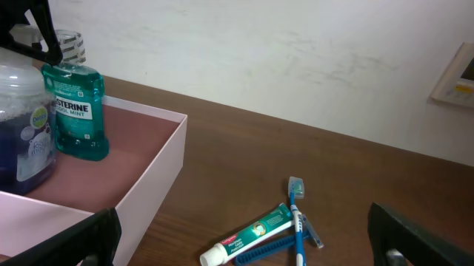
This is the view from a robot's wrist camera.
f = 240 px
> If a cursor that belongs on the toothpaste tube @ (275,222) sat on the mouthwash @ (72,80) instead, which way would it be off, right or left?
left
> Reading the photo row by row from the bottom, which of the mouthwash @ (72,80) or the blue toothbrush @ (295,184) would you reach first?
the blue toothbrush
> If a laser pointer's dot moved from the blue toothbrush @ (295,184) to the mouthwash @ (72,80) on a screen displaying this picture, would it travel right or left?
left
